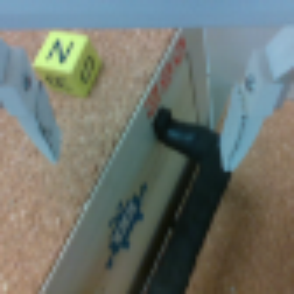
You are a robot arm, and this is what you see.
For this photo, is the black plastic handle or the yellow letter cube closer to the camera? the yellow letter cube
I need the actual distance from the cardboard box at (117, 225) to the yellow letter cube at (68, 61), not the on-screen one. 15.3 centimetres
